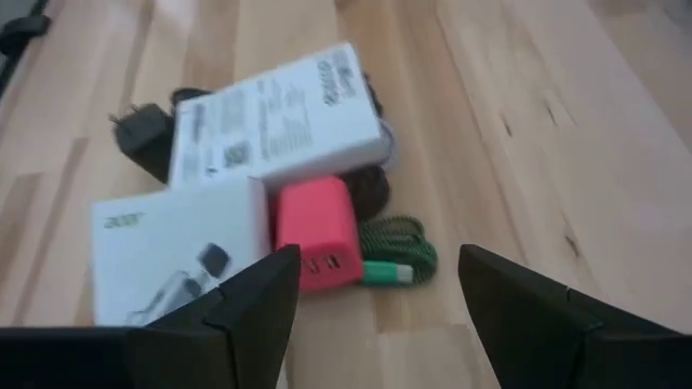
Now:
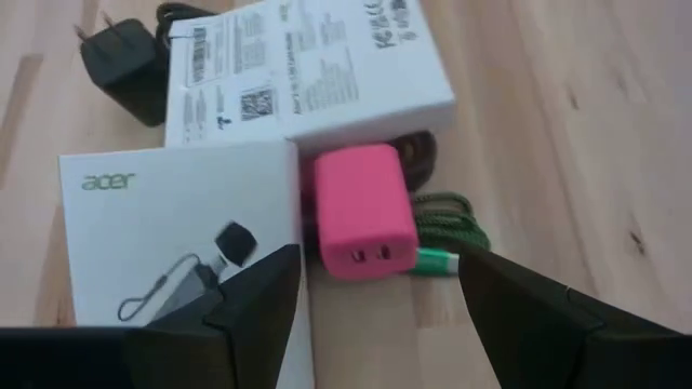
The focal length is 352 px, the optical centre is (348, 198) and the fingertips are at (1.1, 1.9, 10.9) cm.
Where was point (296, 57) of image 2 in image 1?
[266, 118]
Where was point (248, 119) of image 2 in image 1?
[228, 167]
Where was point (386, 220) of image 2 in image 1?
[332, 237]
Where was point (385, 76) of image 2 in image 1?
[331, 125]
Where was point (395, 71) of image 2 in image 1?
[338, 121]
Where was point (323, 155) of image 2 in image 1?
[285, 189]
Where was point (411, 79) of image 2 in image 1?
[350, 125]
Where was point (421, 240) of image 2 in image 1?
[373, 254]
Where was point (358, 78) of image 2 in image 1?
[311, 128]
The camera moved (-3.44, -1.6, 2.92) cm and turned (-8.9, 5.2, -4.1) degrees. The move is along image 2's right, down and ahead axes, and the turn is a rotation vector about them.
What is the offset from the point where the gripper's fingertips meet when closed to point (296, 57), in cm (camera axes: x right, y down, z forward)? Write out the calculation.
In image 1: (266, 118)
Lens distortion: small
Corrected for the turn = (266, 118) rotated by (8.9, -5.2, 4.1) degrees = (235, 47)
Shift in x = 235 - 296 = -61 px
Pixels from centre = 235 - 348 = -113 px
Depth = (focal length * move right - pixels from centre * move ahead) / shift = (352 * (-3.44) - (-113) * 2.92) / (-61) = (-1210.88 - (-329.96)) / (-61) = -880.92 / (-61) = 14.4 cm
Right of the camera = (x - centre x) * depth / focal length = (296 - 348) * 14.4 / 352 = -2.1 cm
Down from the camera = (y - centre y) * depth / focal length = (57 - 198) * 14.4 / 352 = -5.8 cm
From the fingertips = (right, down, depth) - fingertips = (-2.1, -5.8, 14.4) - (1.1, 1.9, 10.9) = (-3.2, -7.7, 3.5) cm
Between the fingers? no
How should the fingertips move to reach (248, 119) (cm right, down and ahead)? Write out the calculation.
In image 1: (228, 167)
Lens distortion: small
Corrected for the turn = (228, 167) rotated by (8.9, -5.2, 4.1) degrees = (192, 98)
Shift in x = 192 - 248 = -56 px
Pixels from centre = 192 - 348 = -156 px
Depth = (focal length * move right - pixels from centre * move ahead) / shift = (352 * (-3.44) - (-156) * 2.92) / (-56) = (-1210.88 - (-455.52)) / (-56) = -755.36 / (-56) = 13.5 cm
Right of the camera = (x - centre x) * depth / focal length = (248 - 348) * 13.5 / 352 = -3.8 cm
Down from the camera = (y - centre y) * depth / focal length = (119 - 198) * 13.5 / 352 = -3.0 cm
From the fingertips = (right, down, depth) - fingertips = (-3.8, -3.0, 13.5) - (1.1, 1.9, 10.9) = (-4.9, -4.9, 2.6) cm
Between the fingers? no
